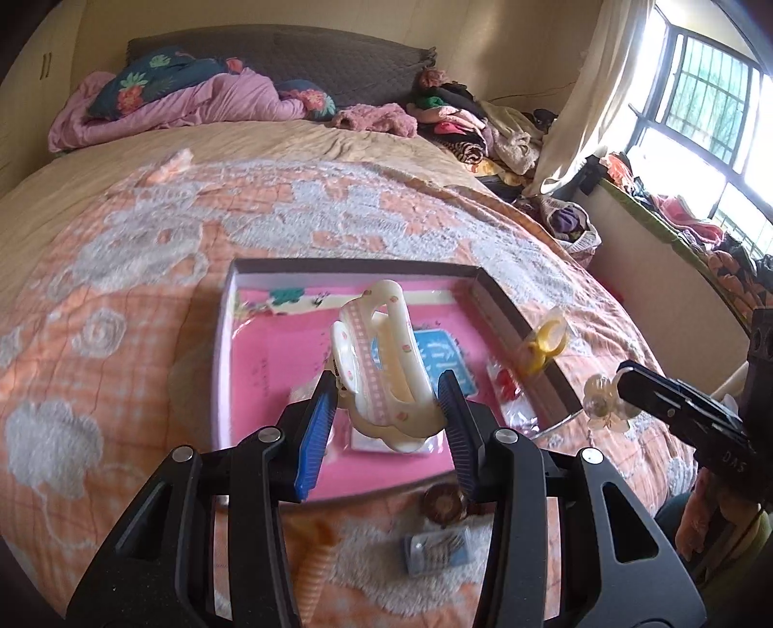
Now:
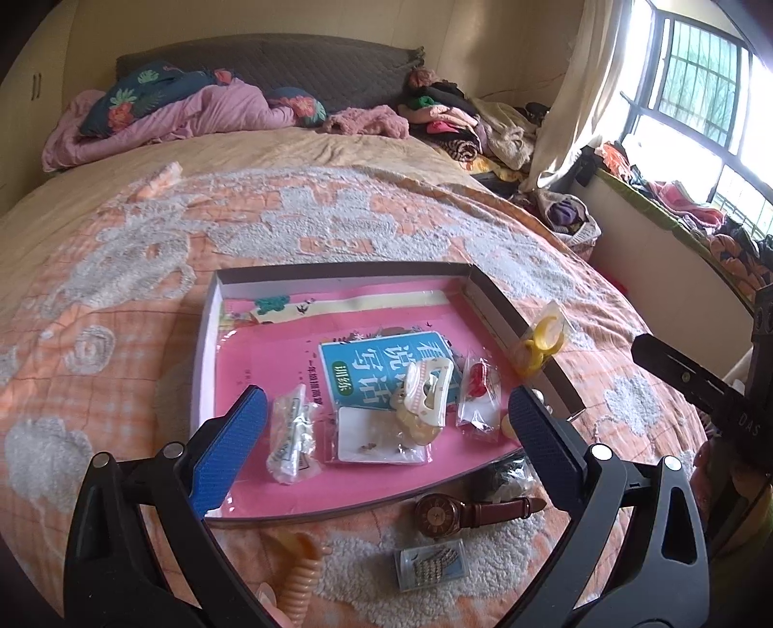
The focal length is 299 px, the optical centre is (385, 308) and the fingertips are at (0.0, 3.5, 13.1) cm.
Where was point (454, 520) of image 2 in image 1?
[461, 508]
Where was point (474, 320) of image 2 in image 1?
[479, 320]
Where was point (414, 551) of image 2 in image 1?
[424, 537]
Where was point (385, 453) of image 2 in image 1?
[397, 444]
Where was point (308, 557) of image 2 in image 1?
[324, 543]
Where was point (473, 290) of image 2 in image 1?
[479, 292]
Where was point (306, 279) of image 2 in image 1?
[320, 273]
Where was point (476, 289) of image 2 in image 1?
[482, 291]
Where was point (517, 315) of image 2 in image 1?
[521, 318]
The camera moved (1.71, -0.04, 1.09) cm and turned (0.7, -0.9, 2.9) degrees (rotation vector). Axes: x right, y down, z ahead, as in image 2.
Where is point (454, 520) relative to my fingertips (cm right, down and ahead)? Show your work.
Match in image 1: (461, 508)
Lens distortion: too large to triangulate
Estimated depth ~ 14.9 cm
Right of the camera ~ 4.3 cm
Down from the camera ~ 13.4 cm
From the fingertips = (right, down, depth) - fingertips = (4.3, 13.4, 14.9) - (0.0, 3.5, 13.1) = (4.3, 9.9, 1.8) cm
Between the fingers? no
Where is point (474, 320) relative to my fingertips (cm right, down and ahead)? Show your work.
Match in image 1: (479, 320)
Lens distortion: too large to triangulate
Estimated depth ~ 33.5 cm
Right of the camera ~ 10.2 cm
Down from the camera ~ 1.4 cm
From the fingertips = (right, down, depth) - fingertips = (10.2, 1.4, 33.5) - (0.0, 3.5, 13.1) = (10.2, -2.1, 20.4) cm
Between the fingers? no
